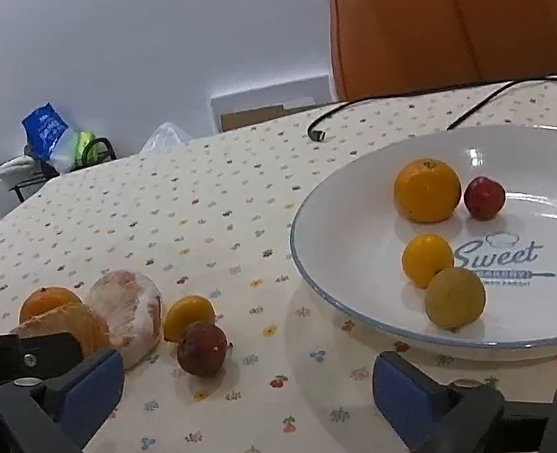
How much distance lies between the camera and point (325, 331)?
235mm

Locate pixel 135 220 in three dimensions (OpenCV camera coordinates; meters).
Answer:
(-0.124, -0.006, 0.426)

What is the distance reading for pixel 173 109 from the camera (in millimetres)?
1870

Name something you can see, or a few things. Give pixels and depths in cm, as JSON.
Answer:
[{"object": "red fruit", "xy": [484, 197], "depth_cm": 26.9}, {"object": "small yellow fruit", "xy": [427, 259], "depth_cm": 22.9}, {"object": "orange padded chair", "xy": [474, 23], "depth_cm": 66.2}]

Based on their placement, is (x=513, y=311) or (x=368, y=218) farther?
(x=368, y=218)

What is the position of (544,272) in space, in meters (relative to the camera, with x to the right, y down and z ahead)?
(0.133, 0.022, 0.224)

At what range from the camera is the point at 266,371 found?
221mm

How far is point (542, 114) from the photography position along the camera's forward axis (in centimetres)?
41.1

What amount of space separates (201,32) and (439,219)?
163.1cm

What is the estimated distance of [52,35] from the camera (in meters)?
1.79

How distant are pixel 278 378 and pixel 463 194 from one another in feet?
0.56

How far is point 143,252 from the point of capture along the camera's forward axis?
36.7cm

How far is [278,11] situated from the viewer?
5.358 feet

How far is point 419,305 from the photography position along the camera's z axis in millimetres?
231

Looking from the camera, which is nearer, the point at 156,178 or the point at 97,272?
the point at 97,272

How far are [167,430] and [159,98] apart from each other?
180.2 centimetres

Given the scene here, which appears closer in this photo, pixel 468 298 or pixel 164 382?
pixel 468 298

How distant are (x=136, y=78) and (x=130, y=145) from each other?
28.9cm
